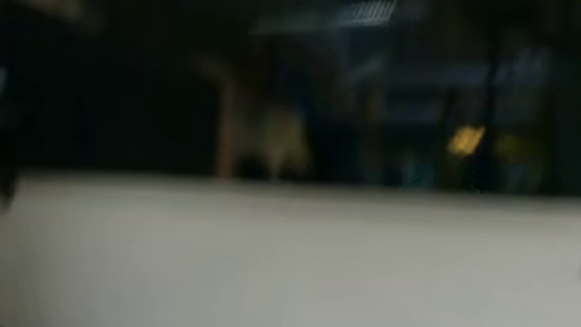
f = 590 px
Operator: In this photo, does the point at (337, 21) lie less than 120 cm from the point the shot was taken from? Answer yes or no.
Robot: yes
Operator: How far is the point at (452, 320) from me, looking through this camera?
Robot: 63.9 cm
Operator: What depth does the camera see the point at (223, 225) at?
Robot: 78.2 cm
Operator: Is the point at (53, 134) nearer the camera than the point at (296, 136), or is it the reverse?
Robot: the point at (296, 136)
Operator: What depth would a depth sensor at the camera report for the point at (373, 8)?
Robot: 76.2 cm
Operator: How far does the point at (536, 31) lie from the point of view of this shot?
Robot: 66.8 cm
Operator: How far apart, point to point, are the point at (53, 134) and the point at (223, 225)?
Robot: 37.7 cm
